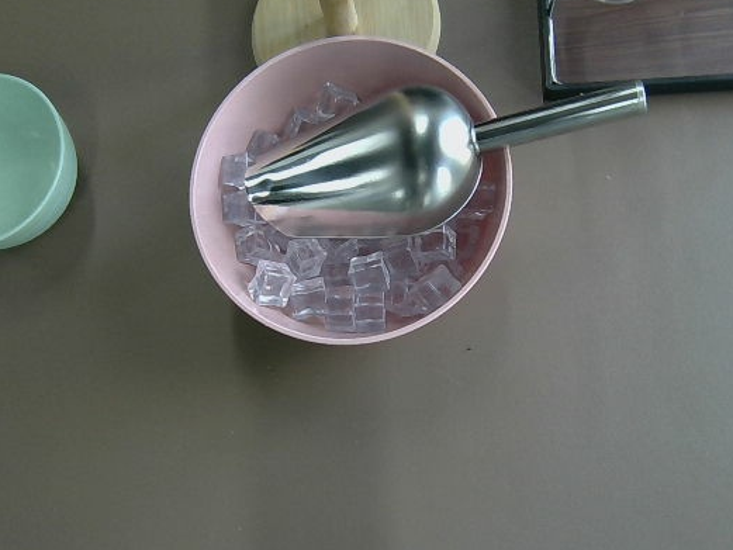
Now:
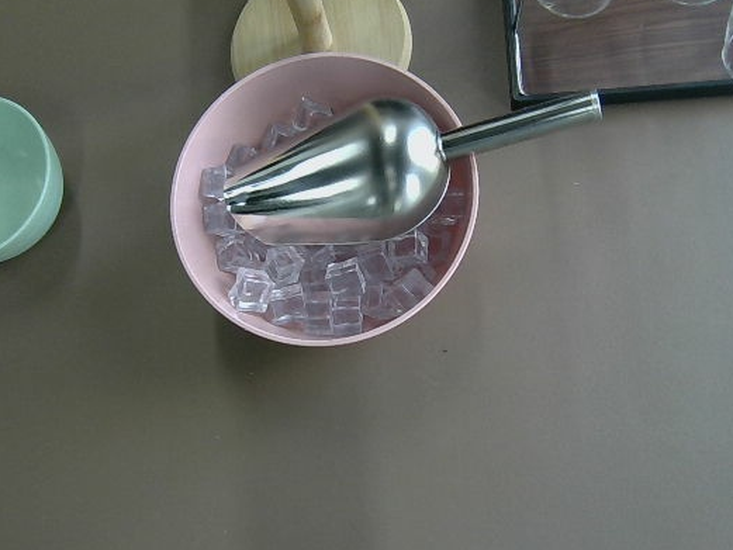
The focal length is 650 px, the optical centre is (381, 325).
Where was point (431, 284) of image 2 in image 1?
[459, 282]
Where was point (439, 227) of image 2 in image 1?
[467, 221]
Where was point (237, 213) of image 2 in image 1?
[258, 203]
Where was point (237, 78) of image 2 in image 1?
[258, 60]
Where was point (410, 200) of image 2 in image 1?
[440, 194]
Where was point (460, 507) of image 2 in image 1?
[482, 510]
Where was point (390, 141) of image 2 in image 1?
[421, 131]
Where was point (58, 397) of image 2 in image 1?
[70, 387]
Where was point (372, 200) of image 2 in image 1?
[399, 193]
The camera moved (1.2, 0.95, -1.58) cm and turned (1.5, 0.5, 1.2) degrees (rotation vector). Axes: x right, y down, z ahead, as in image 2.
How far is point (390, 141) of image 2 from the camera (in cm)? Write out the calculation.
Match in image 1: (421, 131)
Lens distortion: small
Without the rotation = (421, 131) rotated by (-1.5, -0.5, -1.2) degrees = (411, 149)
Parallax in x = 411 − 390 = 21 px
Pixels from centre = 411 − 381 = 30 px
Depth = (focal length × move right − pixels from centre × move ahead) ÷ parallax = (650 × 1.2 − 30 × (-1.58)) ÷ 21 = (780 − (-47.4)) ÷ 21 = 827.4 ÷ 21 = 39.4 cm
